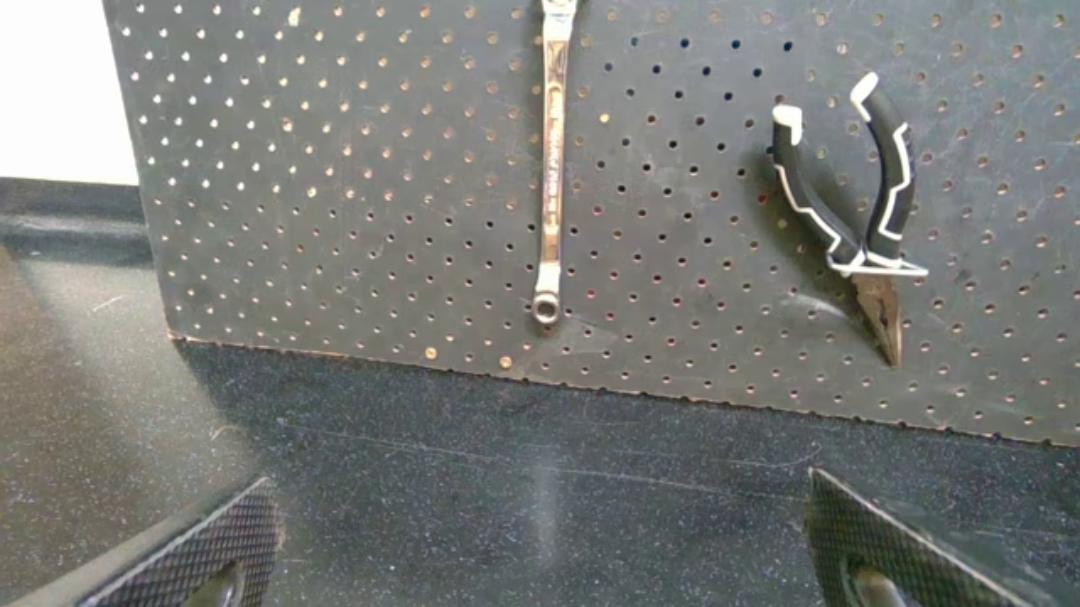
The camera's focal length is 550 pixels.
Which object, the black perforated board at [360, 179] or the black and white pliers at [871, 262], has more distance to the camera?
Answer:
The black perforated board.
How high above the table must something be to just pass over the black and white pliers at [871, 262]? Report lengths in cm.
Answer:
Approx. 18.8 cm.
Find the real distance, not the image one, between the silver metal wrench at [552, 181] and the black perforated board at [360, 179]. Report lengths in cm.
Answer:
Approx. 12.4 cm.
